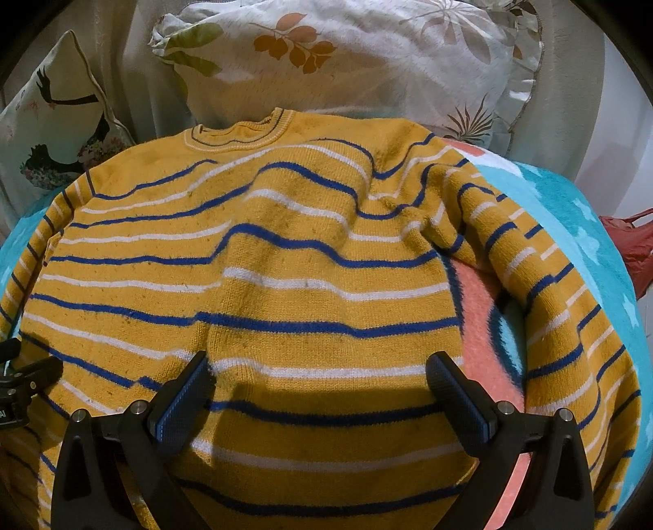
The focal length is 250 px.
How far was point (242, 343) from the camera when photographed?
0.10m

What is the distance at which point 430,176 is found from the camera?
0.17 metres

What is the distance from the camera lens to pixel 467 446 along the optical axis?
61 mm

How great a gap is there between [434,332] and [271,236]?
97mm

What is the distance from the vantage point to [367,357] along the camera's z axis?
0.11 meters

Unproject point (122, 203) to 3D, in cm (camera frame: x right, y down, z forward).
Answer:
(-18.4, -6.9, 16.7)

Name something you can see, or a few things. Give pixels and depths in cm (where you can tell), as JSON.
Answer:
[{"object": "red bag", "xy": [633, 245]}, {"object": "sweater", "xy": [253, 265], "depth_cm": 11.8}]

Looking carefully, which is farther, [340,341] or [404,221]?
[404,221]

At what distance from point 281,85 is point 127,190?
0.20 meters

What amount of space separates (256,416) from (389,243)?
4.74 inches

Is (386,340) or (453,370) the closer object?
(453,370)

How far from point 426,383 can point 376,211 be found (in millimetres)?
115

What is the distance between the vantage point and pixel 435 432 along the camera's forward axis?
0.290 ft

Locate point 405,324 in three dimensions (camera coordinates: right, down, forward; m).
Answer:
(0.041, 0.023, 0.121)

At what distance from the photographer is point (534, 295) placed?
0.10 m

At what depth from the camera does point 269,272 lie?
0.398 feet

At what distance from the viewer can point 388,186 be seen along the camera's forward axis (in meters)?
0.18
